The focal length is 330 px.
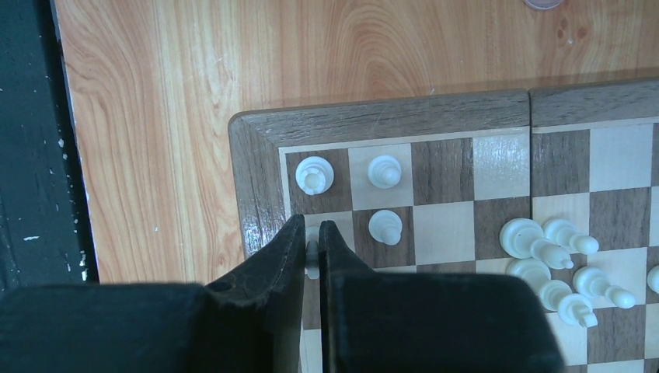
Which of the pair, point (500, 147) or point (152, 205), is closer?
point (500, 147)

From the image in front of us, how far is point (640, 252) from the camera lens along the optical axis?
0.166 metres

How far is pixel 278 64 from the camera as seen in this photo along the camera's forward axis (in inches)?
7.06

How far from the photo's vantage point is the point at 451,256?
0.167m

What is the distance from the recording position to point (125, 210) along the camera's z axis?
0.191 meters

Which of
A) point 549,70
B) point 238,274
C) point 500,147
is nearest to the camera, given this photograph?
point 238,274

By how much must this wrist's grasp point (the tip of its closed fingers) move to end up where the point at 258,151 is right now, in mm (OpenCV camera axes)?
(-27, -34, 12)

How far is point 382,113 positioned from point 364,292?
0.439 ft

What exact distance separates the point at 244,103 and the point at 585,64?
0.186 metres

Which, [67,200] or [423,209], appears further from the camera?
[67,200]

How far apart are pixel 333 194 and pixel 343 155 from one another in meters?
0.019

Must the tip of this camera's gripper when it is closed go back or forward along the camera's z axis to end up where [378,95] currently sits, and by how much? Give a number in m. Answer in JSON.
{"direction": "forward", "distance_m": 0.032}

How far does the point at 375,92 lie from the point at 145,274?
0.169 metres

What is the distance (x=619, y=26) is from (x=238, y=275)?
227 mm

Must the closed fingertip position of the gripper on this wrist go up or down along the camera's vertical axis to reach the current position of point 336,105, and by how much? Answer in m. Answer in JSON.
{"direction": "up", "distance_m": 0.056}

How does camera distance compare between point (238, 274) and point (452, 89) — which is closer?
point (238, 274)

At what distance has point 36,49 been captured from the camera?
0.586ft

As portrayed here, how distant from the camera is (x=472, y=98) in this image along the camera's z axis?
15.6cm

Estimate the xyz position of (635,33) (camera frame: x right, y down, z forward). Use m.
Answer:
(0.164, -0.081, 0.176)

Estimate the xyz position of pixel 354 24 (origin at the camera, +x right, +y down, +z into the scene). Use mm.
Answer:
(15, -85, 176)

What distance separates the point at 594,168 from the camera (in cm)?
16.0

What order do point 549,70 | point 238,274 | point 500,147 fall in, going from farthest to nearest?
point 549,70, point 500,147, point 238,274

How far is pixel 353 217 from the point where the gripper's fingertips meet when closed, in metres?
0.025

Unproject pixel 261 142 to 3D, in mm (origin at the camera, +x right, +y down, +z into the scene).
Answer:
(-31, -20, 160)

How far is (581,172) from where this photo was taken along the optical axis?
0.160 meters

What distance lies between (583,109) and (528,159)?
3.4cm

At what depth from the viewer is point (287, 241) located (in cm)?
10.9
